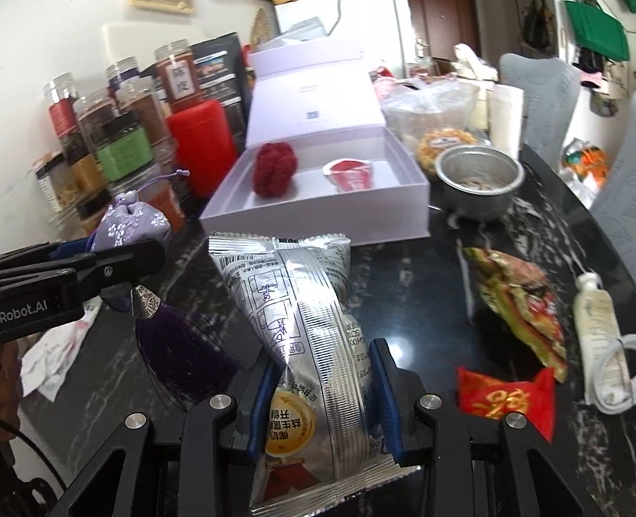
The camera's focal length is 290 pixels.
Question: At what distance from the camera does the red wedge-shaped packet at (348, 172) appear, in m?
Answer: 0.387

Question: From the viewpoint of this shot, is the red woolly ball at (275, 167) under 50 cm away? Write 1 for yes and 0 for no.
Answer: 1

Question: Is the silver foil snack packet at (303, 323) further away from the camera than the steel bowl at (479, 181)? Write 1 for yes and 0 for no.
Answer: 0

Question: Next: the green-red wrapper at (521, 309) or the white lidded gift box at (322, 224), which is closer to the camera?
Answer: green-red wrapper

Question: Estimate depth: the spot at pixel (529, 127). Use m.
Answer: 0.545

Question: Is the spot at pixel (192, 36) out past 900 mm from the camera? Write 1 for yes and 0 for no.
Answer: 0

